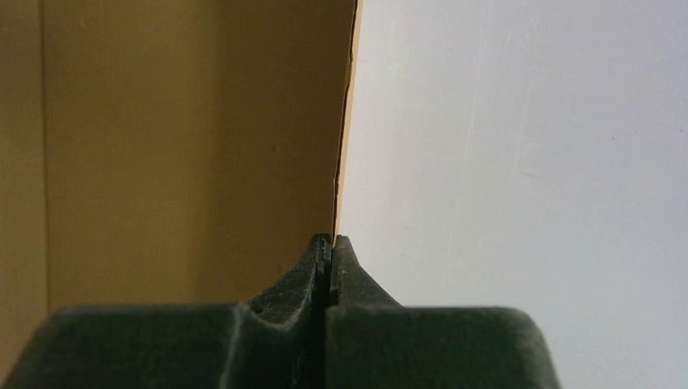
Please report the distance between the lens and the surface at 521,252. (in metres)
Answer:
0.497
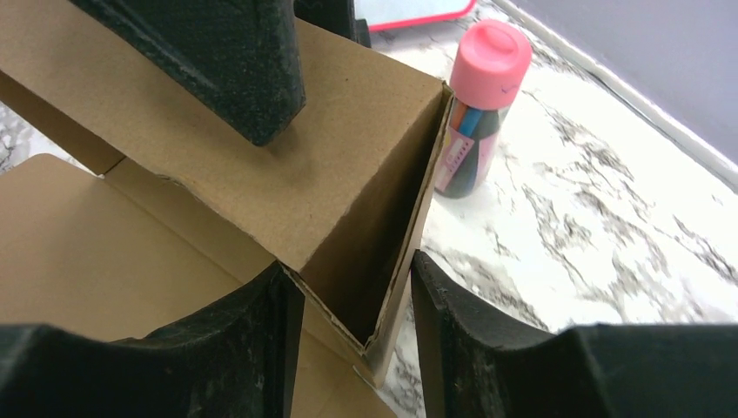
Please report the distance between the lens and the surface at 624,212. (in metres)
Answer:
0.305
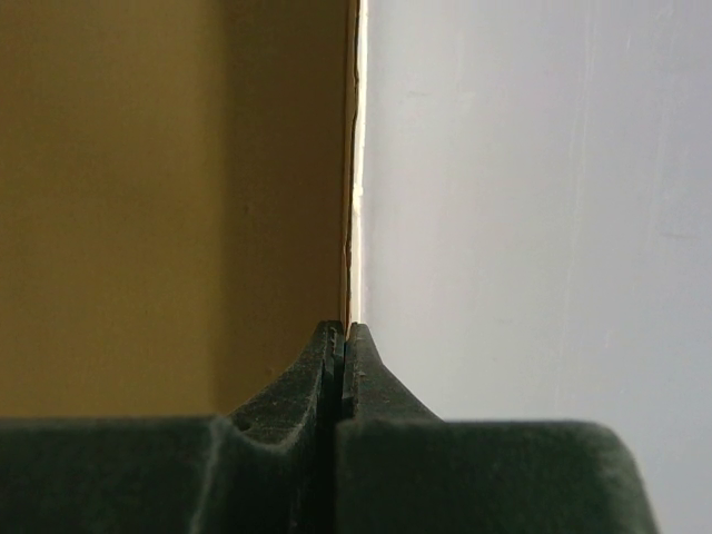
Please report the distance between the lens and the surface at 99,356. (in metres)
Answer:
0.222
